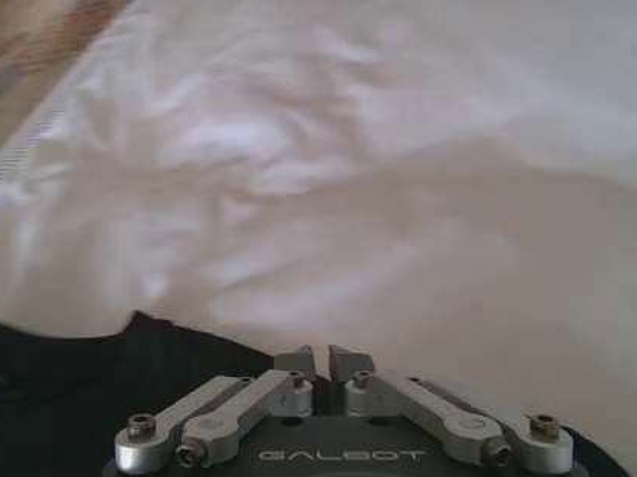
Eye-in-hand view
[request] ok so the white sheet at pixel [499, 83] and point [354, 285], which one is further away from the camera in this shot
Answer in JSON.
[reply] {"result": "white sheet at pixel [499, 83]"}
[request] What's the distance to point [394, 354] from the camera position in millimetres? Answer in JSON.
[reply] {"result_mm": 316}
[request] Between point [403, 182] and point [185, 168], which is nearer the lens? Answer in JSON.
[reply] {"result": "point [403, 182]"}
[request] Camera distance of point [353, 11] in millimetres? Answer in JSON.
[reply] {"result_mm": 531}
